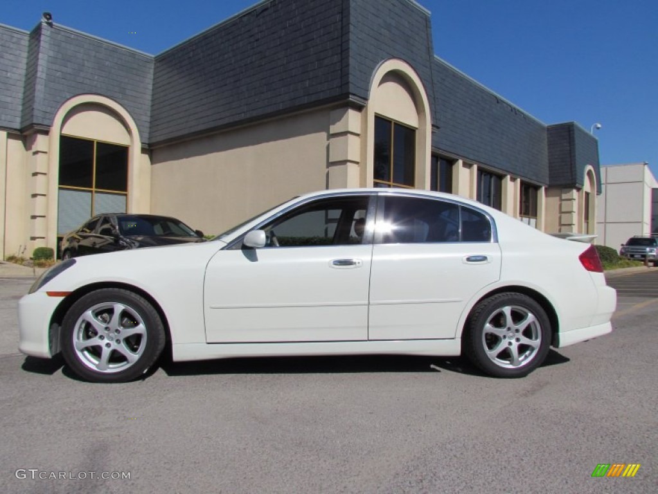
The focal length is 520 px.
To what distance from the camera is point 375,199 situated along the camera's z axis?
15.2 feet

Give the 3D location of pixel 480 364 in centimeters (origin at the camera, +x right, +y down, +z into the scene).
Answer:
(130, 100, 442)

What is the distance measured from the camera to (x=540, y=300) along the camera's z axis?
458 cm

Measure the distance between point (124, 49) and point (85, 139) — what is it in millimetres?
3230

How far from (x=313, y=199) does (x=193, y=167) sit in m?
11.9

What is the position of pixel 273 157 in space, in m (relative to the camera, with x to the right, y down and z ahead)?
(-1.40, -2.25, 13.08)

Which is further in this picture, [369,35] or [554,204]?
[554,204]

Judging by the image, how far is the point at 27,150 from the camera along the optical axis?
1538 centimetres

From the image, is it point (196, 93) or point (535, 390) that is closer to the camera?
point (535, 390)

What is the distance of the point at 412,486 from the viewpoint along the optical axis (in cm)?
265

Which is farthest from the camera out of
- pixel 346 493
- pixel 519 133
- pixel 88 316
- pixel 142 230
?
pixel 519 133

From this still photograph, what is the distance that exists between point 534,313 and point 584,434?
4.35 feet

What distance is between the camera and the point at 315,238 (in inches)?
178

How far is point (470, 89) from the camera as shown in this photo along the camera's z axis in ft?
59.8

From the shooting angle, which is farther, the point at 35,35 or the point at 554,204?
the point at 554,204

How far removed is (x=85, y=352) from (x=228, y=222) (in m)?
10.4

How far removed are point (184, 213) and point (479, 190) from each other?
1083cm

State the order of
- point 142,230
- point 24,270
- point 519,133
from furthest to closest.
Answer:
point 519,133 > point 24,270 > point 142,230

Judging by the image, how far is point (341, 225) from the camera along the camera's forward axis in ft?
15.3

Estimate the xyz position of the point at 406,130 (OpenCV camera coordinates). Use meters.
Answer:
(2.04, -3.05, 13.62)

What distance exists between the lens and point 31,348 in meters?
4.20

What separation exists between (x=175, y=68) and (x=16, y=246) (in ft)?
23.5

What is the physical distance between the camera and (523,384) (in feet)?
14.2
